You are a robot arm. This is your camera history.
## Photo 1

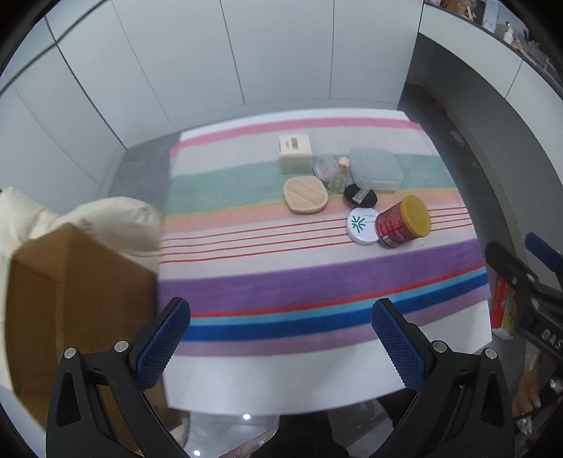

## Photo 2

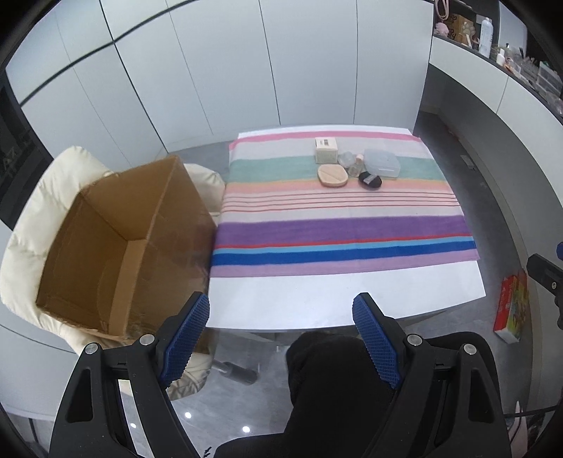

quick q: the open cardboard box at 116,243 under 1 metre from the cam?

yes

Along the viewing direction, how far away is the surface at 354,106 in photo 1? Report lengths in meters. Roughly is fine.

roughly 1.05 metres

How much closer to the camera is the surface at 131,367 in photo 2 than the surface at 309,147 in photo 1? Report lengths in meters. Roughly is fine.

0.27 metres

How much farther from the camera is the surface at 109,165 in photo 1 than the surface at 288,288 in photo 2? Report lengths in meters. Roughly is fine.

0.66 metres

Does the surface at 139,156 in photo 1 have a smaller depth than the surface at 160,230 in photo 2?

no

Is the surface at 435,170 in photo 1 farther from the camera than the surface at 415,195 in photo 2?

no

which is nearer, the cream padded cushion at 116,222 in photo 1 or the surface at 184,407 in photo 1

the surface at 184,407 in photo 1

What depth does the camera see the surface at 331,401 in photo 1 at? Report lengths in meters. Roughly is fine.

roughly 0.22 metres

